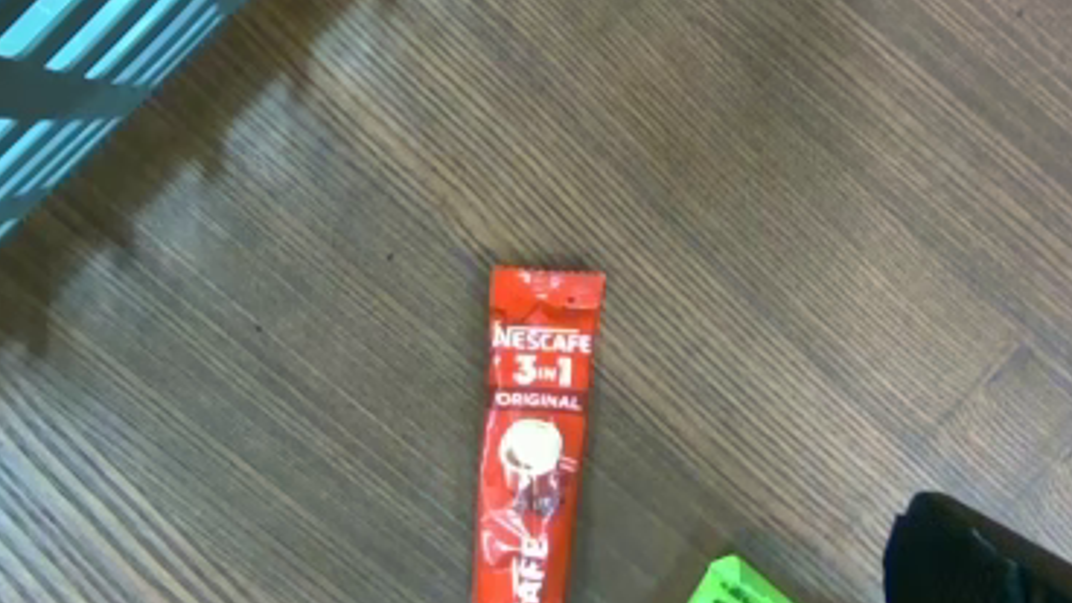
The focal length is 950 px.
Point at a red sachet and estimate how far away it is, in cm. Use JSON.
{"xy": [546, 301], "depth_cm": 28.5}
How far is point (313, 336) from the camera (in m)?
0.289
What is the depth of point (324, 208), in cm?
28.9
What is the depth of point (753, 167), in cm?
29.5
